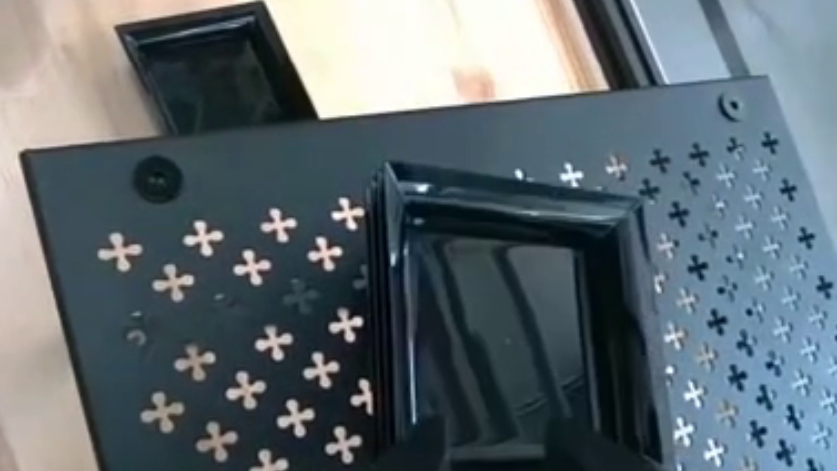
From the wrist cam's point of view, where is the black perforated metal rack at (209, 278) relative to the gripper's aim, horizontally and vertically?
[1] 5.5 cm left, 1.4 cm up
[2] 5.5 cm right, 1.4 cm up

1

Determine the axial distance between the fingertips and the black perforated metal rack at (209, 278).
[1] 2.2 cm
[2] 3.9 cm

2

